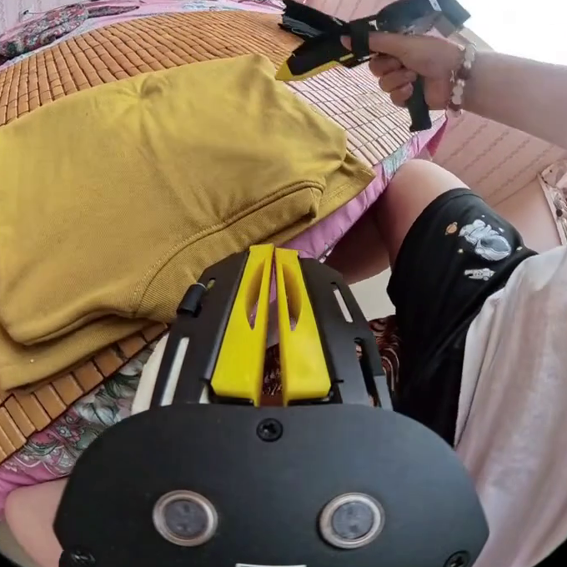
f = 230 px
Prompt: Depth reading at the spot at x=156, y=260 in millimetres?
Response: 152 mm

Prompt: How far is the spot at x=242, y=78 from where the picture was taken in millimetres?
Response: 226 mm

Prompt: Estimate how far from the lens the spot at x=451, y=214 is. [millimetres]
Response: 224 mm

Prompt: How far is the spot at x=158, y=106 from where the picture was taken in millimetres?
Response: 180 mm

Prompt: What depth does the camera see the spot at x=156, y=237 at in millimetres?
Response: 156 mm

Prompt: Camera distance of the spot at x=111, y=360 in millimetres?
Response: 137 mm

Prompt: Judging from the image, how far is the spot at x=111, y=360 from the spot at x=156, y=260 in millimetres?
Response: 81 mm

